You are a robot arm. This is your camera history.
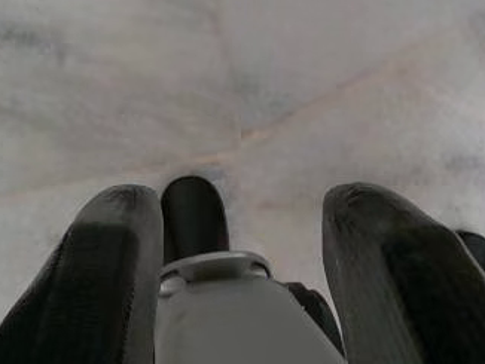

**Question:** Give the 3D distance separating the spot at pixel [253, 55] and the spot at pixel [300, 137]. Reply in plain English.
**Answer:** Best guess: 0.102 meters.

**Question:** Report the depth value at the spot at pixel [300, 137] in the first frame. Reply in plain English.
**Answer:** 0.657 meters from the camera.

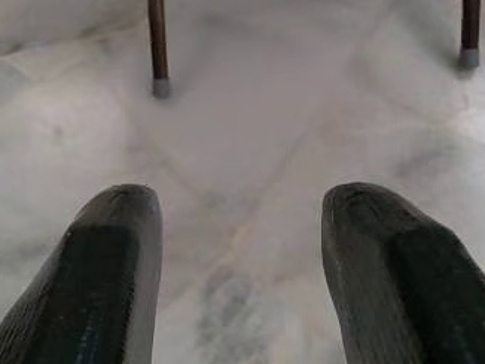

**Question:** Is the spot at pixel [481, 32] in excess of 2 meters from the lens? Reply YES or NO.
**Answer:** NO.

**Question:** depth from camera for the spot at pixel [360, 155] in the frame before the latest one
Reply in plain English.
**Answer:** It's 0.665 meters away.

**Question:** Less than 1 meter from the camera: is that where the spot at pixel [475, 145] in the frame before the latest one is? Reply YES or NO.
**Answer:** YES.

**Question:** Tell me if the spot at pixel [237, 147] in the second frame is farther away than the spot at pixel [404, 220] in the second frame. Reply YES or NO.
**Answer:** YES.

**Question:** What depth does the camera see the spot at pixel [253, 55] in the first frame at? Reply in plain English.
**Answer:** The depth is 0.651 meters.

